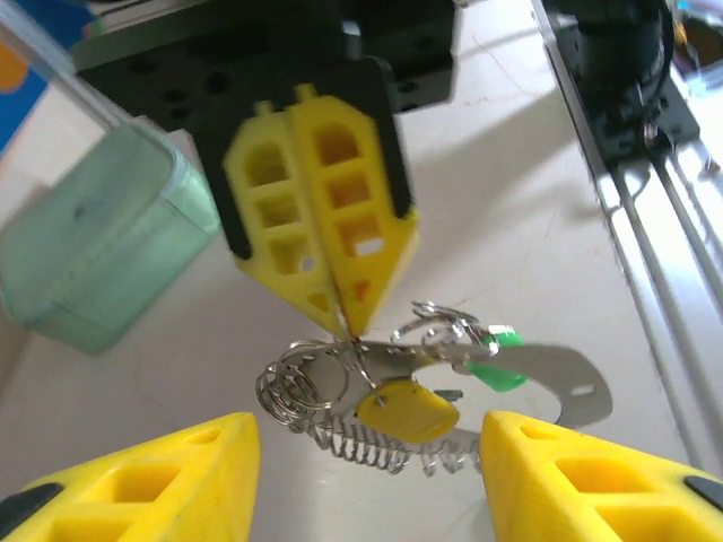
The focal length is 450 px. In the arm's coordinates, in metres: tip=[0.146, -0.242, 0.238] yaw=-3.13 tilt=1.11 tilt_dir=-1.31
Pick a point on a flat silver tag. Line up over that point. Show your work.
Flat silver tag: pixel (559, 378)
Where the gripper would land: (547, 521)
Error right in the image ~ 0.035 m
Error up in the image ~ 0.031 m
Image right, in the arm's axes = (cos(yaw), sin(yaw)) = (cos(-3.13), sin(-3.13)) = (-1.000, -0.012)
Image up, in the arm's axes = (-sin(yaw), cos(yaw)) = (0.012, -1.000)
Move = error right * image right + error up * image up = 0.035 * (-1.000, -0.012) + 0.031 * (0.012, -1.000) = (-0.035, -0.031) m
New position = tip + move = (0.146, -0.242) + (-0.035, -0.031) = (0.111, -0.273) m
Distance to move = sqrt((-0.035)**2 + (-0.031)**2) = 0.047 m
Lined up to begin with (within 0.02 m)? 0.047 >= 0.02, so no
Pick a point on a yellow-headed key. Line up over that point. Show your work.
Yellow-headed key: pixel (412, 412)
Where the gripper would land: (547, 521)
Error right in the image ~ -0.009 m
Error up in the image ~ 0.019 m
Image right, in the arm's axes = (cos(yaw), sin(yaw)) = (cos(-3.13), sin(-3.13)) = (-1.000, -0.012)
Image up, in the arm's axes = (-sin(yaw), cos(yaw)) = (0.012, -1.000)
Move = error right * image right + error up * image up = -0.009 * (-1.000, -0.012) + 0.019 * (0.012, -1.000) = (0.009, -0.019) m
New position = tip + move = (0.146, -0.242) + (0.009, -0.019) = (0.155, -0.261) m
Distance to move = sqrt(0.009**2 + (-0.019)**2) = 0.021 m
Lined up to begin with (within 0.02 m)? 0.021 >= 0.02, so no
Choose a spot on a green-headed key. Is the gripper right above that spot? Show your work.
Green-headed key: pixel (502, 378)
Where the gripper would land: (547, 521)
Error right in the image ~ 0.018 m, ignoring height (the point only appears left of the landing spot because of the viewpoint)
Error up in the image ~ 0.031 m
Image right, in the arm's axes = (cos(yaw), sin(yaw)) = (cos(-3.13), sin(-3.13)) = (-1.000, -0.012)
Image up, in the arm's axes = (-sin(yaw), cos(yaw)) = (0.012, -1.000)
Move = error right * image right + error up * image up = 0.018 * (-1.000, -0.012) + 0.031 * (0.012, -1.000) = (-0.018, -0.031) m
New position = tip + move = (0.146, -0.242) + (-0.018, -0.031) = (0.128, -0.273) m
Distance to move = sqrt((-0.018)**2 + (-0.031)**2) = 0.036 m
Lined up (within 0.02 m)? 0.036 >= 0.02, so no
